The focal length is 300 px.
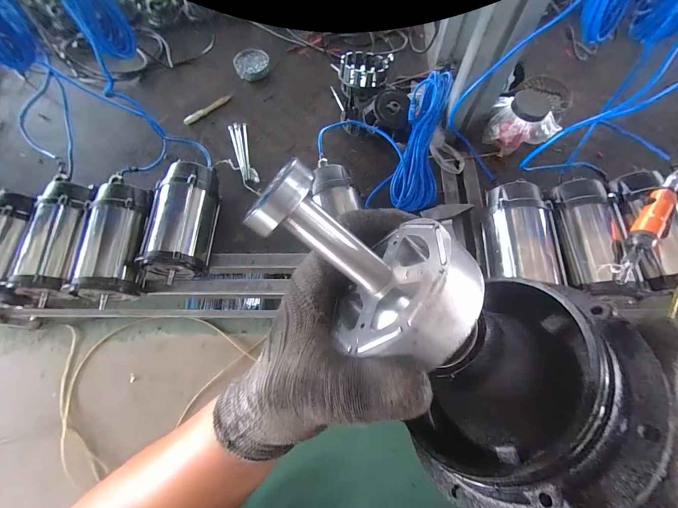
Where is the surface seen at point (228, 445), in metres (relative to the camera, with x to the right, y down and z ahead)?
(-0.065, 0.113, 0.175)

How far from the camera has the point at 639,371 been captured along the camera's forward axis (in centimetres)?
14.3

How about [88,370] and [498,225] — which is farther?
[88,370]

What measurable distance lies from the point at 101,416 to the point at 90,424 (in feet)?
0.154

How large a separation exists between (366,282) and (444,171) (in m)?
0.728

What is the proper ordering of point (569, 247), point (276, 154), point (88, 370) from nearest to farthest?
point (569, 247) → point (276, 154) → point (88, 370)

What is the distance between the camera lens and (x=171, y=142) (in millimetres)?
832

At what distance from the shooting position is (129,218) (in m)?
0.666

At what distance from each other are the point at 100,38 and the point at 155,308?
1103 mm

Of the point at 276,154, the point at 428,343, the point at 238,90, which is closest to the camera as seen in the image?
the point at 428,343

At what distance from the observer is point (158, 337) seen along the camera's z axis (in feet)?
4.720

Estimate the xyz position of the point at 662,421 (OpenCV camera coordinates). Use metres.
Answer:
(0.139, 0.072, 0.128)

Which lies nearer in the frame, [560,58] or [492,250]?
[492,250]

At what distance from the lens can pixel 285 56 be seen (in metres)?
0.976

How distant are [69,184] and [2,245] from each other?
0.606ft

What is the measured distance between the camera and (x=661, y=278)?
0.568 meters

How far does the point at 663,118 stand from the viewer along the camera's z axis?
0.811m

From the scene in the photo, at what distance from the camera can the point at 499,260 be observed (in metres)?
0.621

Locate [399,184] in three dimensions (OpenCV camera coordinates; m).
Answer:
(0.148, -0.169, 0.726)

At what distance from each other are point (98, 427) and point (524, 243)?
1762 millimetres

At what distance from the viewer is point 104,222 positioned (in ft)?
2.141

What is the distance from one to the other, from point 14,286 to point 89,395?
99.4 cm

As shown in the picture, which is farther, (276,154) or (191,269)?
(276,154)
